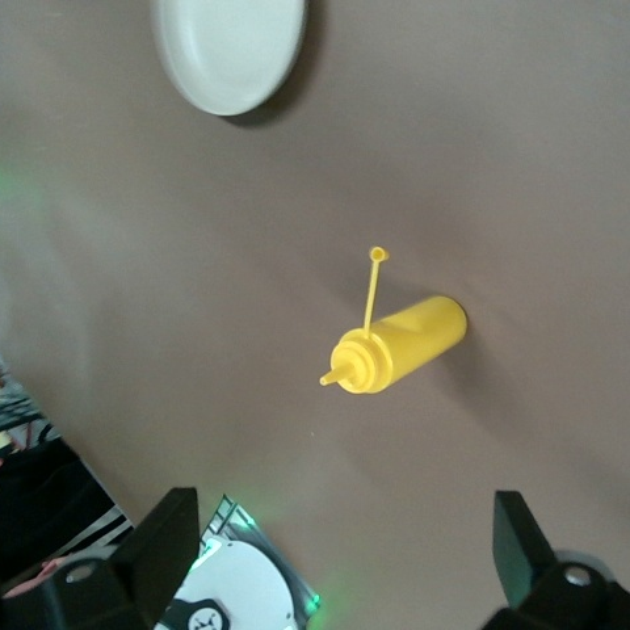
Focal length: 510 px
### State the distance between the gripper fingertips and the yellow squeeze bottle at (378, 353).
a: 4 centimeters
b: 19 centimeters
c: 9 centimeters
b

